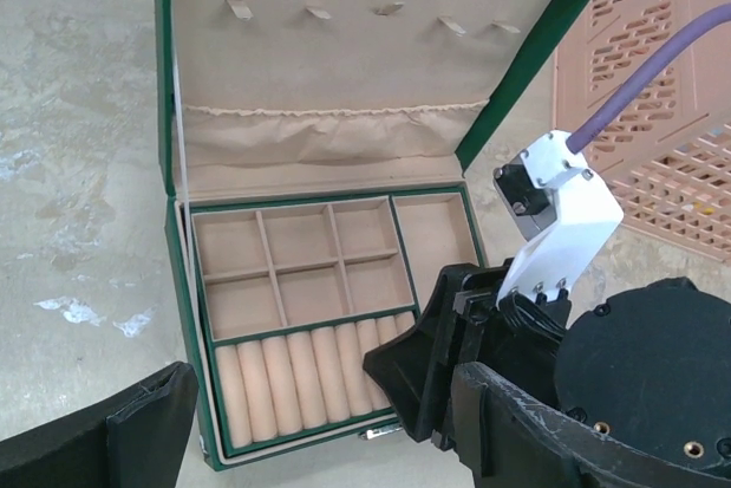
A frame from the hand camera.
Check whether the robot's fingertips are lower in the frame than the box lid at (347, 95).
yes
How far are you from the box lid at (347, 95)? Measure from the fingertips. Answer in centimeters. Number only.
21.9
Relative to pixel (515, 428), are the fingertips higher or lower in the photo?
higher
